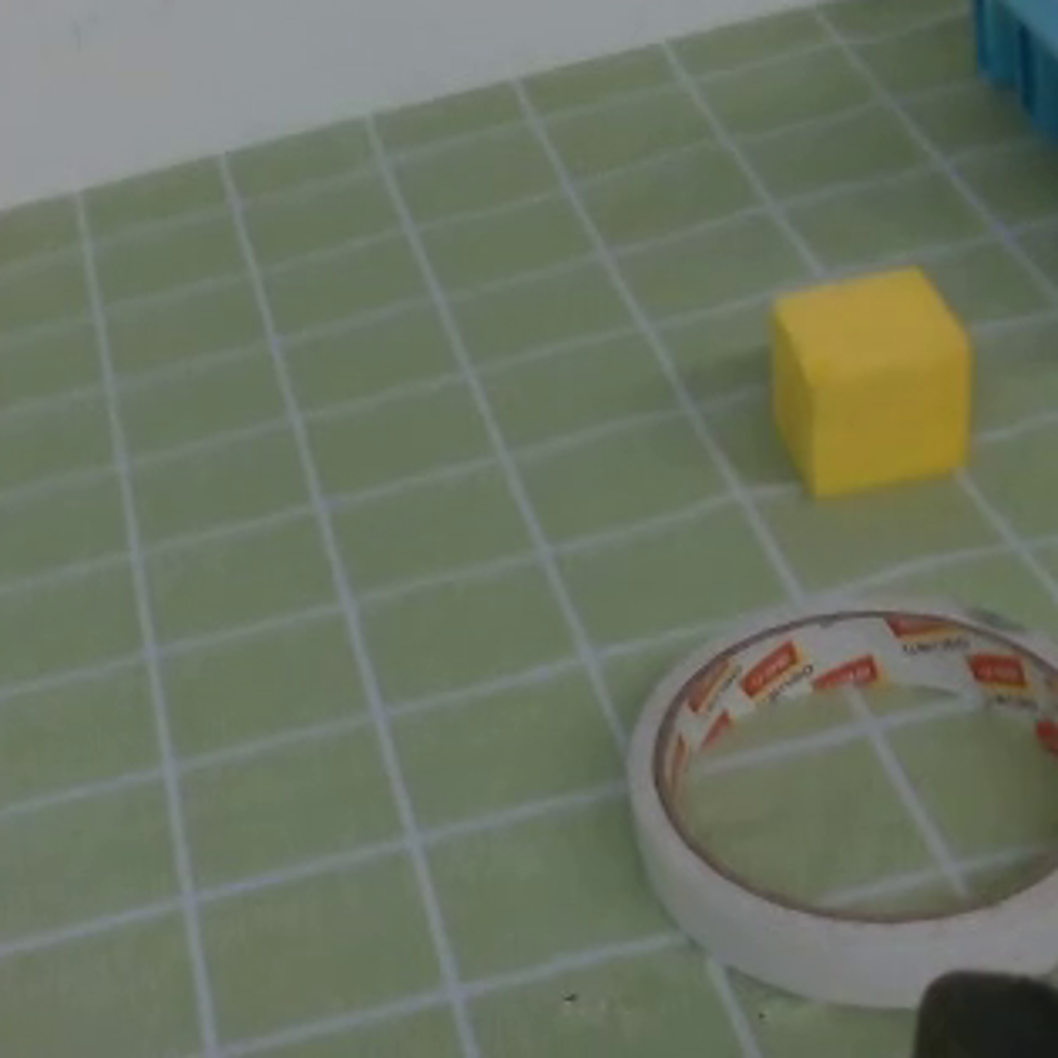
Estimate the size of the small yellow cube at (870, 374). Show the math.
True size ≈ 5.2 cm
Endpoints: (852, 279), (891, 483)
Size in pixels = √((891 - 852)² + (483 - 279)²) = 208 px
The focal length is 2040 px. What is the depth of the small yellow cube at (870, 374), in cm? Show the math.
Depth = focal length · true size / size in pixels = 2040 · 5.2 / 208 = 51.0 cm
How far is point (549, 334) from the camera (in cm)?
59.3
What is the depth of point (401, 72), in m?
0.713
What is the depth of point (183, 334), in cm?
63.7
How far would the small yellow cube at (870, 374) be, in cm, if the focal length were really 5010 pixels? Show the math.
Depth = focal length · true size / size in pixels = 5010 · 5.2 / 208 = 125.2 cm
